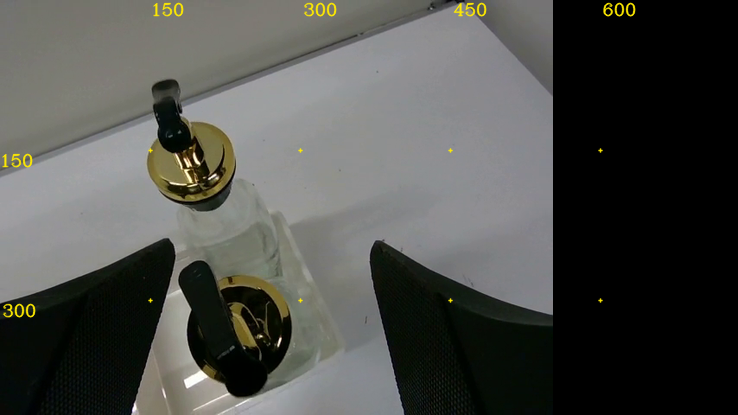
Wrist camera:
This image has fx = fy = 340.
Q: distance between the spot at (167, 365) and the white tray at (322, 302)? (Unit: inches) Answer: 6.9 inches.
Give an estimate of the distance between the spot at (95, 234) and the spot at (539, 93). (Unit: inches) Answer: 23.6 inches.
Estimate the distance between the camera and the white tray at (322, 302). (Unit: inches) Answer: 12.9 inches.
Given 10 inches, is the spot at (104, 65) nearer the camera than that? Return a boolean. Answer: False
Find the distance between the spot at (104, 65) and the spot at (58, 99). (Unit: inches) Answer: 3.1 inches.
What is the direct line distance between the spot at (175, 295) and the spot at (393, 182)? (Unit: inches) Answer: 11.2 inches.
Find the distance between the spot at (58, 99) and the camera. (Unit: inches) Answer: 16.7 inches.
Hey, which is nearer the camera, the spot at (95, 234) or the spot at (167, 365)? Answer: The spot at (167, 365).
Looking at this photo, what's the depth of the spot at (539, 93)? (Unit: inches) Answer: 17.4 inches.
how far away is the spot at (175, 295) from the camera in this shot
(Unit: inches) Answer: 14.8 inches.
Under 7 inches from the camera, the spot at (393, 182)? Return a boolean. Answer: False
